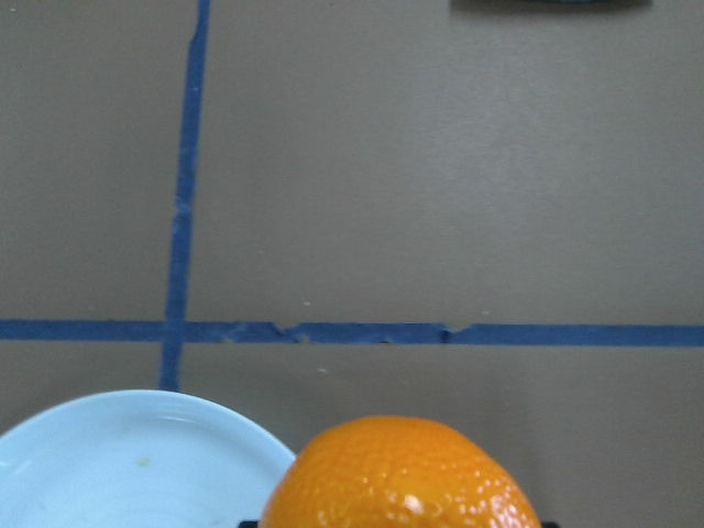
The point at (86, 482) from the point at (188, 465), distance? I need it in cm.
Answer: 4.6
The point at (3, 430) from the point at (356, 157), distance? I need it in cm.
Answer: 21.1
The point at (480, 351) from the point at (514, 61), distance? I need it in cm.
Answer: 15.8
